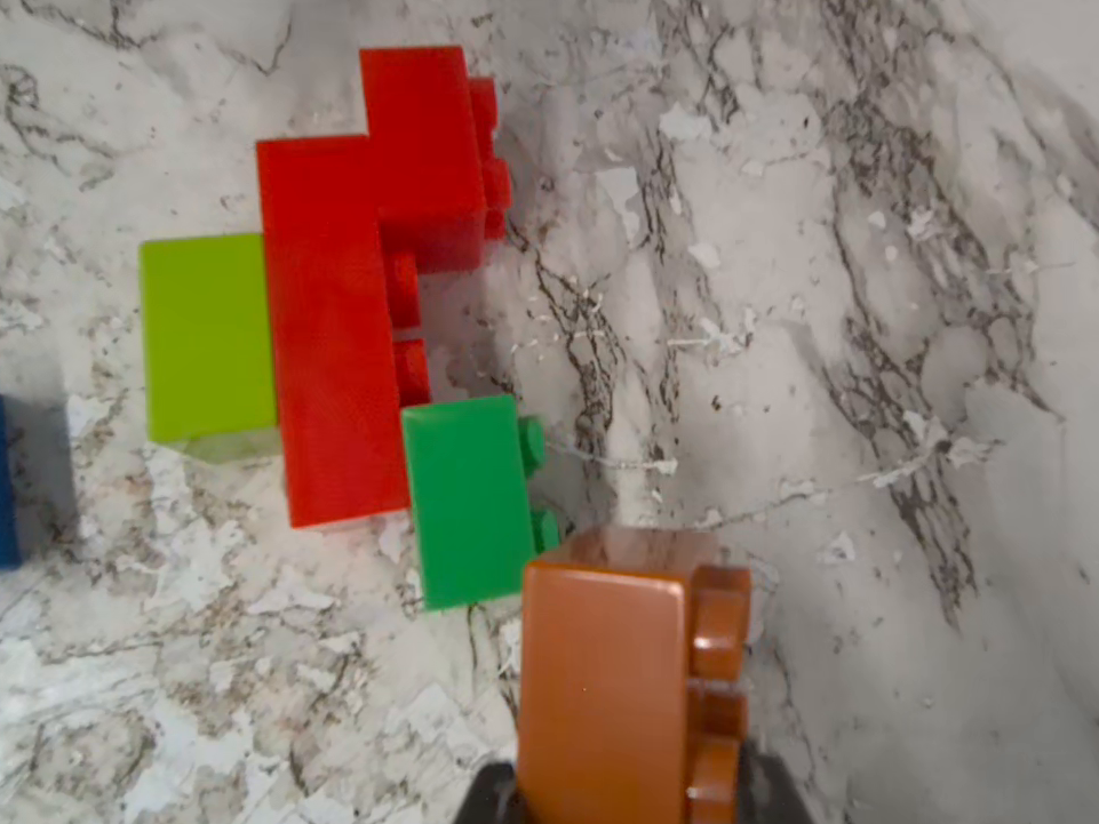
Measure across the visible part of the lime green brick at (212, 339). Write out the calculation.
Actual size ≈ 1.9 cm
Edges: (143, 345), (269, 335)
Apparent size = sqrt((269 - 143)^2 + (345 - 335)^2) = 126 px
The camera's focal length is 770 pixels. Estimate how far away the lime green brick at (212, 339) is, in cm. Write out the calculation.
Depth = focal length * actual size / apparent size = 770 * 1.9 / 126 = 11.6 cm
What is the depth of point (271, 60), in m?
0.170
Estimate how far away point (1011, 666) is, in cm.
17.6
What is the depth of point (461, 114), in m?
0.141
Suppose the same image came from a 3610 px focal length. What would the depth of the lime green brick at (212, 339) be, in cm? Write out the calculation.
Depth = focal length * actual size / apparent size = 3610 * 1.9 / 126 = 54.4 cm
